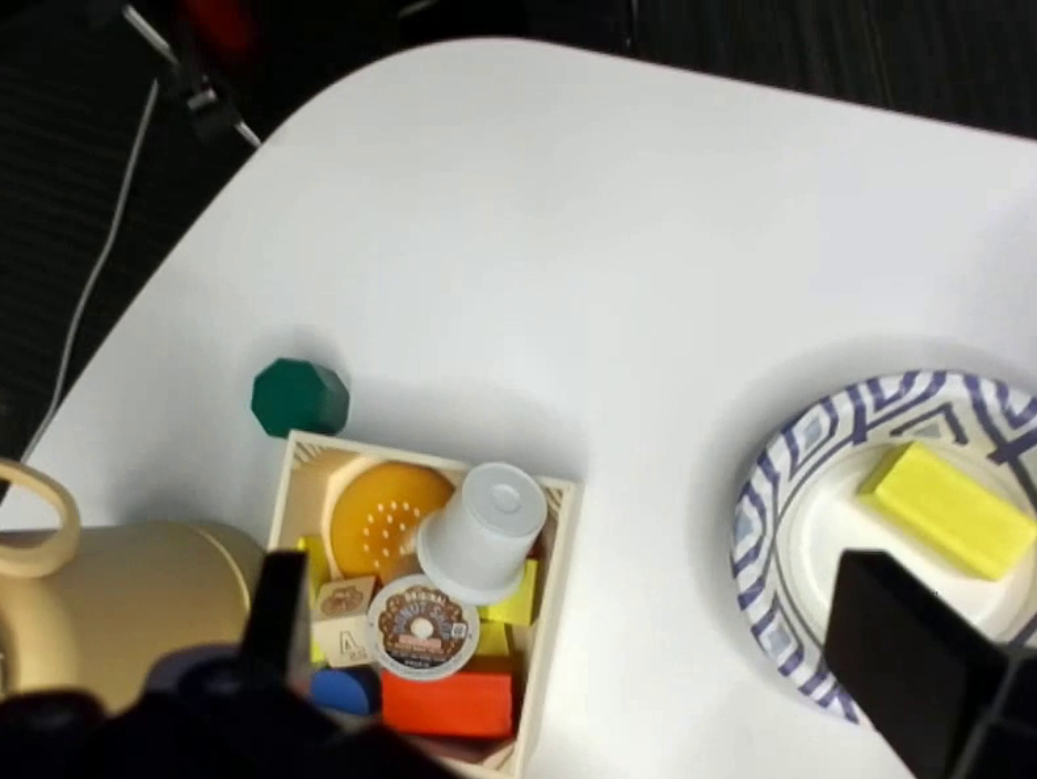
If the green block at pixel column 299, row 398 should be pushed away from the white pod at pixel column 486, row 527, do the fingers go on its left or right side in the camera image?
Answer:
right
If every pixel's x is replaced by image width minus x, does the white pod at pixel column 486, row 527 then sit to the right or left of the green block at pixel column 299, row 398?
Answer:
left
